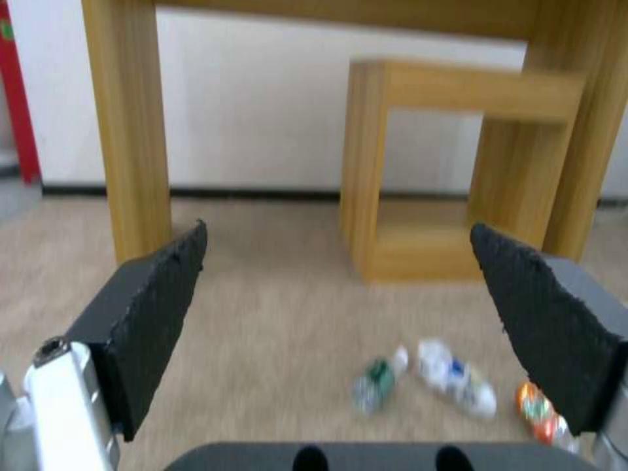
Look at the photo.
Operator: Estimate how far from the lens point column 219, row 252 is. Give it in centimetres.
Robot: roughly 101.6cm
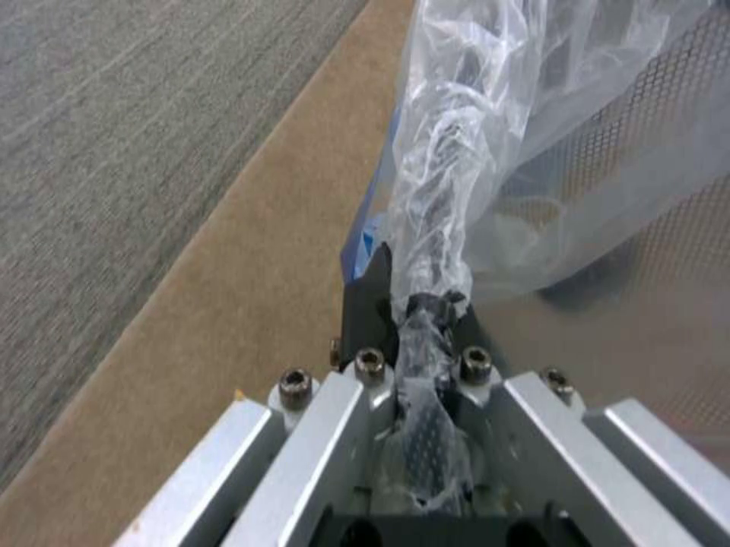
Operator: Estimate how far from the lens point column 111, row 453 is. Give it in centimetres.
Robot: roughly 35.6cm
